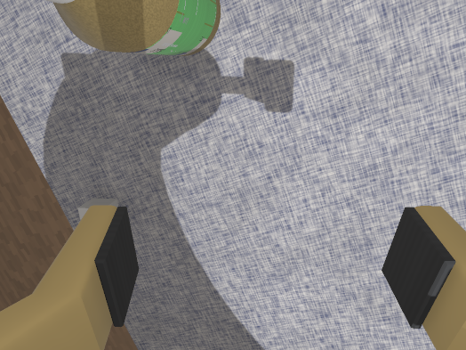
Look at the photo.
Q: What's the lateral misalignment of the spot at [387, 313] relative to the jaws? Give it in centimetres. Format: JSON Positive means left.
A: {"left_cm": -14.4}
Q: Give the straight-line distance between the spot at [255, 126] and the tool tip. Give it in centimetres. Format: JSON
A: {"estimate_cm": 20.5}
